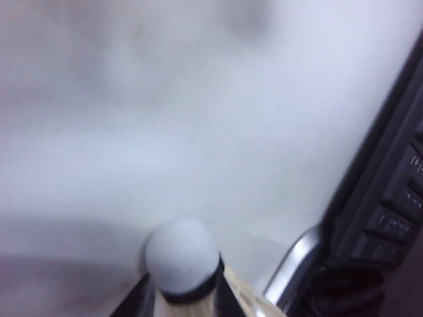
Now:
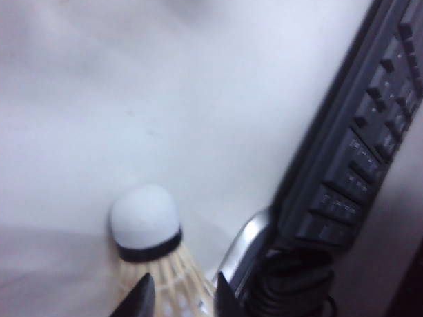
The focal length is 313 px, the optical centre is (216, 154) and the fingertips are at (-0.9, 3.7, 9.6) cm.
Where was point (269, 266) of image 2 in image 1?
[318, 286]
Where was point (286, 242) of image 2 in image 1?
[338, 262]
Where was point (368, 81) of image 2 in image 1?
out of view
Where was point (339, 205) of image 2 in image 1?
[394, 224]
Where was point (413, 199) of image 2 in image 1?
out of view
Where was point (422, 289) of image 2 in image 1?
out of view
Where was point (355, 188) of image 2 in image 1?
[411, 205]
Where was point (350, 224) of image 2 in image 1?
[402, 241]
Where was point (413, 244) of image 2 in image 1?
out of view
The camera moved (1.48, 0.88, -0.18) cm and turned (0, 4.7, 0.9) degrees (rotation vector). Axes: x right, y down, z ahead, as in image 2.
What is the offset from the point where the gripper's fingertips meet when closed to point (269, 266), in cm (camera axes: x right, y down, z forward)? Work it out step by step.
Same point in image 1: (318, 286)
Lens distortion: small
Without the rotation = (318, 286) rotated by (0, -4.7, -0.9) degrees = (292, 282)
Shift in x = 292 - 269 = 23 px
Pixels from centre = 292 - 216 = 76 px
Depth = (focal length · move right - pixels from centre · move ahead) / shift = (313 · 1.48 - 76 · (-0.18)) / 23 = (463.24 - (-13.68)) / 23 = 476.92 / 23 = 20.7 cm
Right of the camera = (x - centre x) · depth / focal length = (269 - 216) · 20.7 / 313 = 3.5 cm
Down from the camera = (y - centre y) · depth / focal length = (266 - 154) · 20.7 / 313 = 7.4 cm
Offset = (right, down, depth) - fingertips = (3.5, 7.4, 20.7) - (-0.9, 3.7, 9.6) = (4.4, 3.7, 11.1) cm
Between the fingers? no
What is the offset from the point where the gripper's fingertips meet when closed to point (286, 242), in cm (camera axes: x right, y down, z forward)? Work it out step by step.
Same point in image 1: (338, 262)
Lens distortion: small
Without the rotation = (338, 262) rotated by (0, -4.7, -0.9) degrees = (311, 257)
Shift in x = 311 - 286 = 25 px
Pixels from centre = 311 - 216 = 95 px
Depth = (focal length · move right - pixels from centre · move ahead) / shift = (313 · 1.48 - 95 · (-0.18)) / 25 = (463.24 - (-17.1)) / 25 = 480.34 / 25 = 19.2 cm
Right of the camera = (x - centre x) · depth / focal length = (286 - 216) · 19.2 / 313 = 4.3 cm
Down from the camera = (y - centre y) · depth / focal length = (242 - 154) · 19.2 / 313 = 5.4 cm
Offset = (right, down, depth) - fingertips = (4.3, 5.4, 19.2) - (-0.9, 3.7, 9.6) = (5.2, 1.7, 9.6) cm
Between the fingers? no
